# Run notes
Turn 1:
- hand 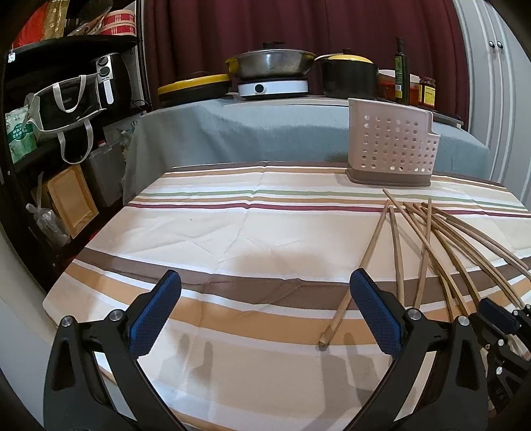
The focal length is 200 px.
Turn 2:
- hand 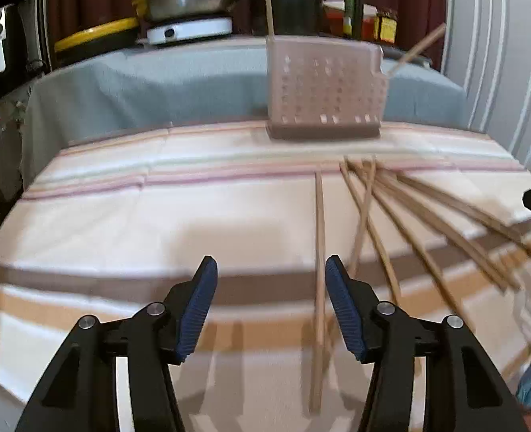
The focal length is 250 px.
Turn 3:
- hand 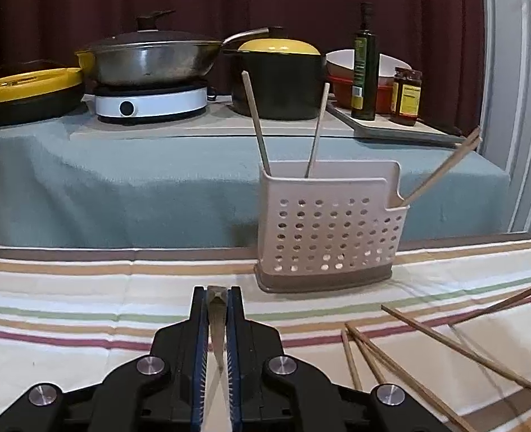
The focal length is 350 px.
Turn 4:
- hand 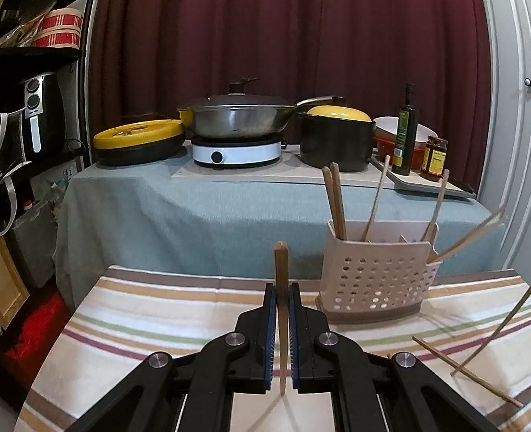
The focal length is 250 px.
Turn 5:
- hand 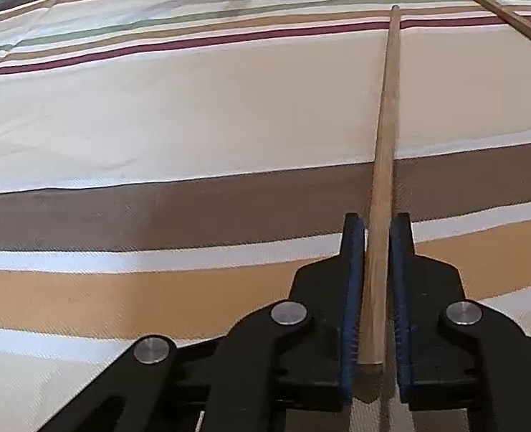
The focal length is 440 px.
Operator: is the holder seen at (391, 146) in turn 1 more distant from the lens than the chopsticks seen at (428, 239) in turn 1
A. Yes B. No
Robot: A. Yes
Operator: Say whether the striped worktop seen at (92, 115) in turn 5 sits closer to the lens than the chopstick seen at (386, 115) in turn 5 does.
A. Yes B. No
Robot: B. No
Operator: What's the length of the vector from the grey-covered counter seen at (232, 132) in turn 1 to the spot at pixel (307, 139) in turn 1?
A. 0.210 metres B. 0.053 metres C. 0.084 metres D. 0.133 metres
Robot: A. 0.210 metres
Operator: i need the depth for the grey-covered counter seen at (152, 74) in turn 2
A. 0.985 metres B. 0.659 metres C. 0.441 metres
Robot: C. 0.441 metres
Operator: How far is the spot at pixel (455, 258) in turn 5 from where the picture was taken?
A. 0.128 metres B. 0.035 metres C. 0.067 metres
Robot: A. 0.128 metres
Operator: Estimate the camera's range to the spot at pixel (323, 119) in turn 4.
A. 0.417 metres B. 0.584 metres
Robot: B. 0.584 metres
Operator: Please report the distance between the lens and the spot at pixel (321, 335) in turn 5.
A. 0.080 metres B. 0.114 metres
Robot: A. 0.080 metres
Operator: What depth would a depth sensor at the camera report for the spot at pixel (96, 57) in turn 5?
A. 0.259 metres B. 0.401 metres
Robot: A. 0.259 metres
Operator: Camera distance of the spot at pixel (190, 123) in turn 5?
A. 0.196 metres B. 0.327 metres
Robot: A. 0.196 metres
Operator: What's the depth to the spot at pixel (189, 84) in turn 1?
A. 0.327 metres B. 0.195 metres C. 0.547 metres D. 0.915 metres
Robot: C. 0.547 metres
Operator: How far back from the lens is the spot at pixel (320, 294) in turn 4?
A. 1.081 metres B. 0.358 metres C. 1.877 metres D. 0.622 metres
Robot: B. 0.358 metres
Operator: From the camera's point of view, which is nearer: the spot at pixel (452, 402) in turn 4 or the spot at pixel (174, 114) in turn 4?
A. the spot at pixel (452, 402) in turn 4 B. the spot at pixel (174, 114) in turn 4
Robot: A. the spot at pixel (452, 402) in turn 4
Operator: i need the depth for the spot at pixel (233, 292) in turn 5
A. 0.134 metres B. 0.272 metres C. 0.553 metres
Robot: A. 0.134 metres
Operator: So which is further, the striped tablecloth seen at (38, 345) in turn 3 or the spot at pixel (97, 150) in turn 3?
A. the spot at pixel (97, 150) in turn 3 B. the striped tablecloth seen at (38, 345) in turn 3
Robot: A. the spot at pixel (97, 150) in turn 3
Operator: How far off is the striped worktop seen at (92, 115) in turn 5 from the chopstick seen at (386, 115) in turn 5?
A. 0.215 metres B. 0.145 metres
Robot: B. 0.145 metres
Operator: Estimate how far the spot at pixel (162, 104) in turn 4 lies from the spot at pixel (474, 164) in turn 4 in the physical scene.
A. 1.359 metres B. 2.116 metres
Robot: A. 1.359 metres
